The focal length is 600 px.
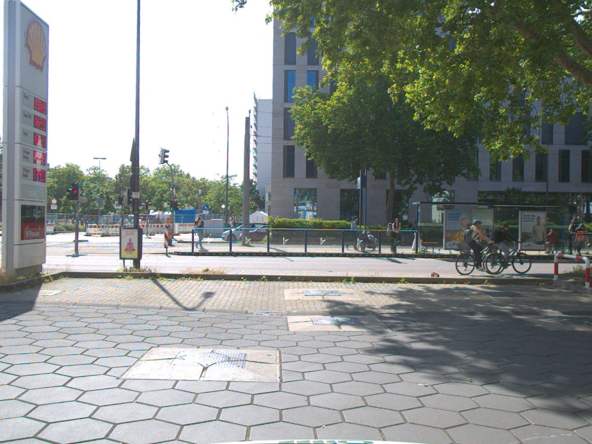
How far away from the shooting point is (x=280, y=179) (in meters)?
65.1

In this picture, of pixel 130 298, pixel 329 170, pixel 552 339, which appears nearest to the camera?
pixel 552 339

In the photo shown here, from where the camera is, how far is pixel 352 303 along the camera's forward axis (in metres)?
11.5

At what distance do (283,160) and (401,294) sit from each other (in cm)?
5331

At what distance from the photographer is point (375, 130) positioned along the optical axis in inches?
1957

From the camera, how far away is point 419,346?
25.6 feet

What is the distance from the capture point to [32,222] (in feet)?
46.0

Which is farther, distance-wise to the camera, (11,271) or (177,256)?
(177,256)

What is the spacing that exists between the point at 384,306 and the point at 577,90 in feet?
53.3

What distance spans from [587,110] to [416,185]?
39.0 metres

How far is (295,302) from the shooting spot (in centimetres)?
1156

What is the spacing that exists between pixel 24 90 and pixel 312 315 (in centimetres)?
850

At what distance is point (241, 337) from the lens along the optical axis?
26.8 ft

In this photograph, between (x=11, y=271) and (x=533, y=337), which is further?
(x=11, y=271)

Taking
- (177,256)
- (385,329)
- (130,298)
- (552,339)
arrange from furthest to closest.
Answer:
(177,256) → (130,298) → (385,329) → (552,339)

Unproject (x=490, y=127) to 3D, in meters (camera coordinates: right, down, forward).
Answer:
(7.30, -3.36, 22.37)

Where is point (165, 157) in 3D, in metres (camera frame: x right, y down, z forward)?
(-9.84, -4.61, 45.01)

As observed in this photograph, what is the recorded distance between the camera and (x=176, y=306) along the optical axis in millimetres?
10817

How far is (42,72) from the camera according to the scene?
47.6 ft

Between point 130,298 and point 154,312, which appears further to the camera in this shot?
point 130,298

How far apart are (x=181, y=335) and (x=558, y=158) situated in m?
65.2

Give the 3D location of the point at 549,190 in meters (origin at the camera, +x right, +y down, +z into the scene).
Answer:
(27.74, -3.25, 65.38)

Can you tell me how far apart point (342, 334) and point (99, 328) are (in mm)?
3483
